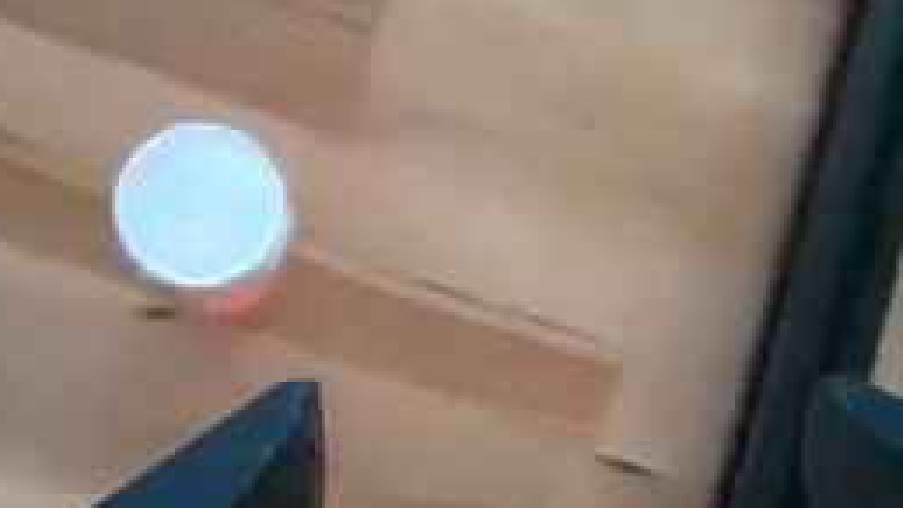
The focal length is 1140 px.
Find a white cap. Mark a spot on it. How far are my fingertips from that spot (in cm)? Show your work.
Where the fingertips would meet: at (589, 425), depth ≈ 10.9 cm
White cap: at (201, 208), depth ≈ 18.0 cm
Forward = object depth − fingertip depth = 18.0 − 10.9 = 7.1 cm
Right of the fingertips ≈ -5.4 cm
Down from the fingertips ≈ -2.2 cm
Straight-line distance = √(forward² + right² + down²) = √(7.1² + (-5.4)² + (-2.2)²) = 9.2 cm
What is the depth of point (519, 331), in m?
0.249
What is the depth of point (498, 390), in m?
0.246
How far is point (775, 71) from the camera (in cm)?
27.1
